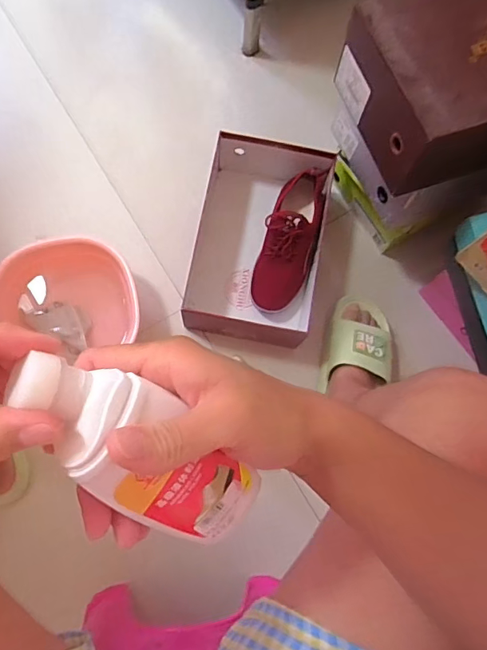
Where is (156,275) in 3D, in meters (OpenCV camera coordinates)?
(-0.166, -0.090, 0.857)

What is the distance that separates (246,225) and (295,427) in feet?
2.383

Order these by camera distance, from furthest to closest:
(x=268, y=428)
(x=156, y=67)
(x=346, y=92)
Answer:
(x=156, y=67), (x=346, y=92), (x=268, y=428)

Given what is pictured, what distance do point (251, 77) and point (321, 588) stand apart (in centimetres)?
95.7

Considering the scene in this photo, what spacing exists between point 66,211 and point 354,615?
2.777 feet

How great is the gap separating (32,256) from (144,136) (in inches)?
14.44

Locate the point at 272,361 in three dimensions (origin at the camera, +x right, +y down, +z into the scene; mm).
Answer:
(48, 67, 837)

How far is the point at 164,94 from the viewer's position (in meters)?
0.960

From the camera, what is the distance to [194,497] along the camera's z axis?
213 millimetres

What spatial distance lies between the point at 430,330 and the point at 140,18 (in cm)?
89.9

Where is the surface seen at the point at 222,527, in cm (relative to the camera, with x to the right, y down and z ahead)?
(-1.2, 10.2, 22.9)

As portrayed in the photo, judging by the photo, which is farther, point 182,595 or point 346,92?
point 182,595

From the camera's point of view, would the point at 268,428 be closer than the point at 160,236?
Yes

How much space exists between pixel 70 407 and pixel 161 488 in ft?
0.193

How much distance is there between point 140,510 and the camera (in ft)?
0.667

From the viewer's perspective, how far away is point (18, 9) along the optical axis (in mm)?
984

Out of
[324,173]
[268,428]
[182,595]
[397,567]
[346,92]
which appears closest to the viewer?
[268,428]

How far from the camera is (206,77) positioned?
972 millimetres

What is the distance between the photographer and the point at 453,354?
2.852 ft

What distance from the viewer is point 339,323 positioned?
802 millimetres

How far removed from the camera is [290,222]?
792 mm

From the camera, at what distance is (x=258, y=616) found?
0.403 meters
